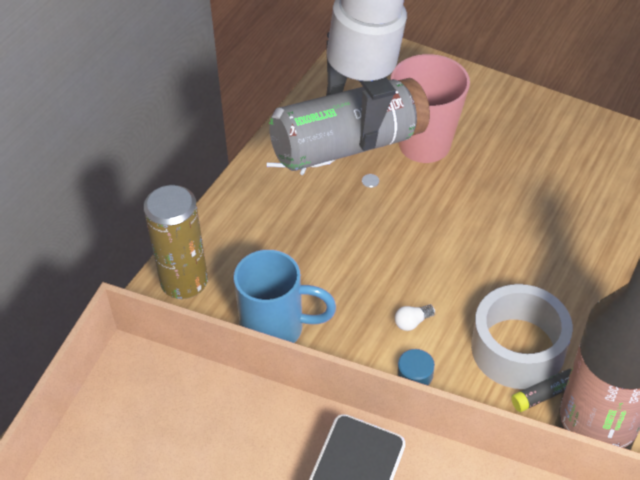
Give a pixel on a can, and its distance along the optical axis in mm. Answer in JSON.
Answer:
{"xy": [176, 241], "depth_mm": 1083}

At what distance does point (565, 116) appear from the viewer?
1336 millimetres

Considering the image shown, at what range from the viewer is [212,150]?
1.796m

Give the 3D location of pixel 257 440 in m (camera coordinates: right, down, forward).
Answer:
(-0.062, 0.198, 1.049)

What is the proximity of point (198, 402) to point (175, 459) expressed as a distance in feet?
0.217

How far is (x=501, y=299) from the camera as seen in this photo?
1105mm

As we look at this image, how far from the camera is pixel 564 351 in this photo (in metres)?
1.065

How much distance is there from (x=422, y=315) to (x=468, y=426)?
14.9 centimetres

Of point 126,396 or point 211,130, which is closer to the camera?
point 126,396

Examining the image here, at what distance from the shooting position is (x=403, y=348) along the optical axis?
1119 mm

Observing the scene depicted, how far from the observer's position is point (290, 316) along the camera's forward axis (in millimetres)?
1084

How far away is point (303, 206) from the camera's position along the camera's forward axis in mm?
1247

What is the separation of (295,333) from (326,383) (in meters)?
0.081

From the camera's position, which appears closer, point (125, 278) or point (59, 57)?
point (59, 57)

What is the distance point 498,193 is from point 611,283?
0.569ft

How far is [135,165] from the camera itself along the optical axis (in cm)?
158.7

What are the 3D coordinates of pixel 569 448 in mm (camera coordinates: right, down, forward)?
(230, 192, 979)

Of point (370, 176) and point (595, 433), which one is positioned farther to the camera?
point (370, 176)
